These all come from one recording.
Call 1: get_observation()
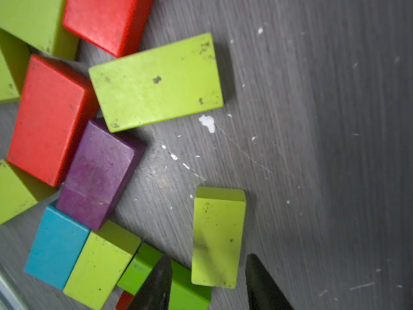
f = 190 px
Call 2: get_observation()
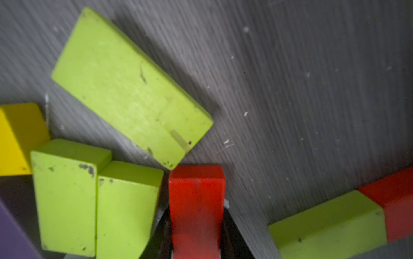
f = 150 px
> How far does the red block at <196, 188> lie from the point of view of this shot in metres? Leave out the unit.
0.071
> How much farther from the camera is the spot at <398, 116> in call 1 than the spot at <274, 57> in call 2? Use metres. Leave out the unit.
0.026
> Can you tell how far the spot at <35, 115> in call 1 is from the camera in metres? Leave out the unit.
0.099
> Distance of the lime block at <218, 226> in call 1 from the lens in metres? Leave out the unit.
0.107
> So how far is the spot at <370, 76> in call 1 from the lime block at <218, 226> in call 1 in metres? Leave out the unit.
0.109
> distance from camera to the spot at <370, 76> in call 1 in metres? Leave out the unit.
0.093
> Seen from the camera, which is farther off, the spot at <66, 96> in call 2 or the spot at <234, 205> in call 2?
spot at <234, 205> in call 2
